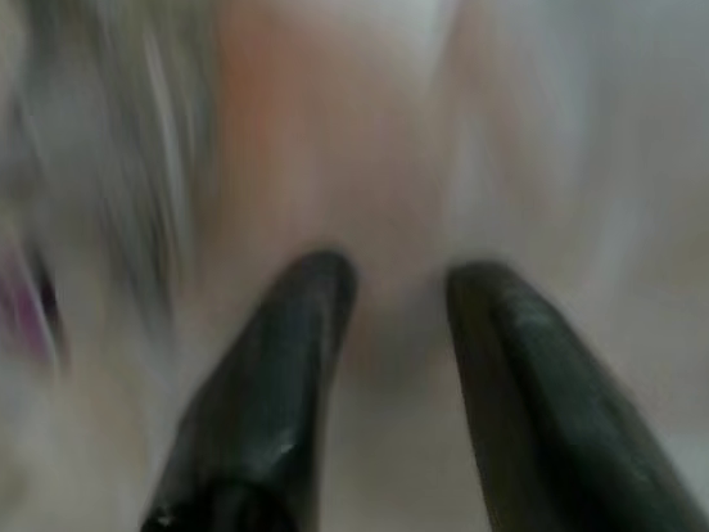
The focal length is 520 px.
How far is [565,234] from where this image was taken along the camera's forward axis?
0.100 m

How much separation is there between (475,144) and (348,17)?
33mm

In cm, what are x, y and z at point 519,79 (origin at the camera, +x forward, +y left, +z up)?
(8.7, -2.8, 3.2)

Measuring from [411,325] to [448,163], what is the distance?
33 mm

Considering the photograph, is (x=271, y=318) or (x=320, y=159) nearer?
(x=271, y=318)

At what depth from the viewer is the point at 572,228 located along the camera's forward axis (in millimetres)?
100

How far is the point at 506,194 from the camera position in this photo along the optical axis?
0.322 feet

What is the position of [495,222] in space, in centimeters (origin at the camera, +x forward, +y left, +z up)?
(10.1, -2.8, 0.9)

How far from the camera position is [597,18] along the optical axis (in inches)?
3.36

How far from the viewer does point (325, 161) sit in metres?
0.101

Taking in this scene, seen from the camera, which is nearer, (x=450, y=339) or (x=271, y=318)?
(x=271, y=318)

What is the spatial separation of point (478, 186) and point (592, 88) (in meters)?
0.026

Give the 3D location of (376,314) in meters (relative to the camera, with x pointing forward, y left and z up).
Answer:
(0.106, -0.004, -0.010)

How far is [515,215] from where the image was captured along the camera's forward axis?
0.329 ft

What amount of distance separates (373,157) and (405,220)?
0.047 feet

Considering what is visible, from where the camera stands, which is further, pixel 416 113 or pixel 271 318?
pixel 416 113

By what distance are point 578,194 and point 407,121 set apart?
0.116 feet

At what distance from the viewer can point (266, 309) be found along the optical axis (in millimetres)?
79

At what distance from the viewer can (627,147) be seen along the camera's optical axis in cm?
9.1

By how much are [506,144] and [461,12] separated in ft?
0.081

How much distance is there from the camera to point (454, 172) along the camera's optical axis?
3.80 inches
